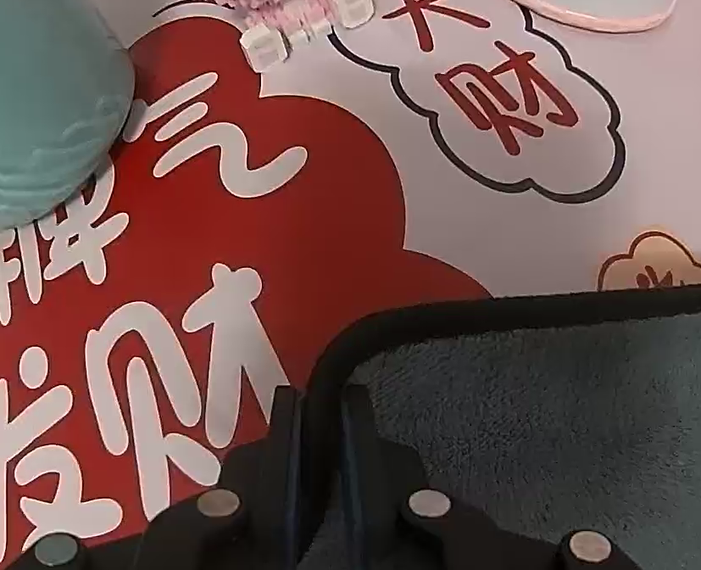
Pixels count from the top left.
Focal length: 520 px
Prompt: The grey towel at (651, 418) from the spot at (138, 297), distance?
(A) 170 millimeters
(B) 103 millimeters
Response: A

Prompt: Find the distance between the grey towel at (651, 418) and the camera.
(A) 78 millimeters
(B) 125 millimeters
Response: B

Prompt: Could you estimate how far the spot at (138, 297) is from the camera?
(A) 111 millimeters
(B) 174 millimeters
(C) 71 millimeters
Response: B

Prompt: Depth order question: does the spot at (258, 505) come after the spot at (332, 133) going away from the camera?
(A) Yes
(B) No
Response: B

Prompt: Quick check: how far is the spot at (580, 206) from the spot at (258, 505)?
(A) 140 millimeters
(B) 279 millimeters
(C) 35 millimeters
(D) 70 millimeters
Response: A

